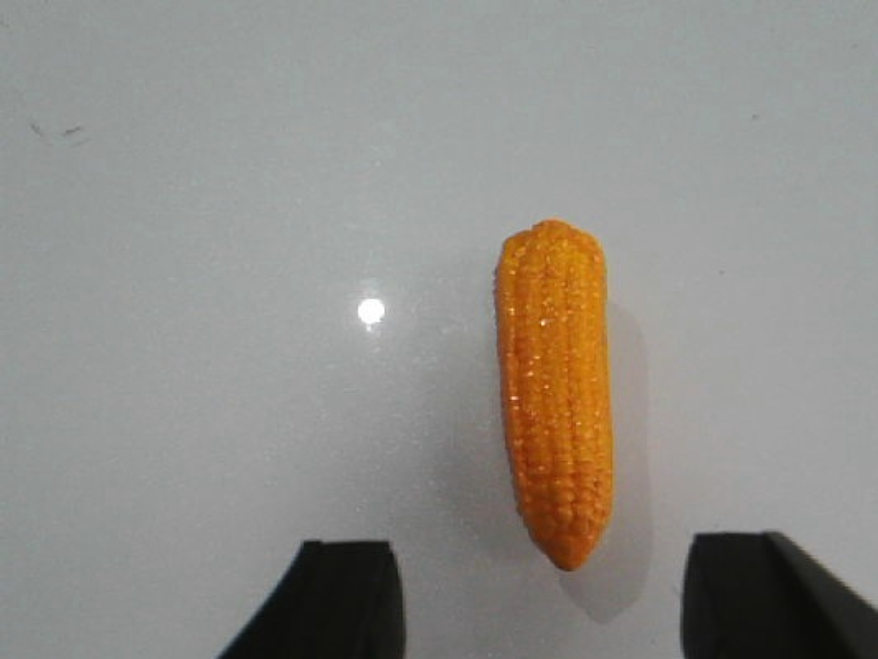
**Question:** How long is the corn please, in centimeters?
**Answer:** 13.6 centimetres

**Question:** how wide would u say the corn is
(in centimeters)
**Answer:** 4.0 centimetres

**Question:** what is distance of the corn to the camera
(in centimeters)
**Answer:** 31.6 centimetres

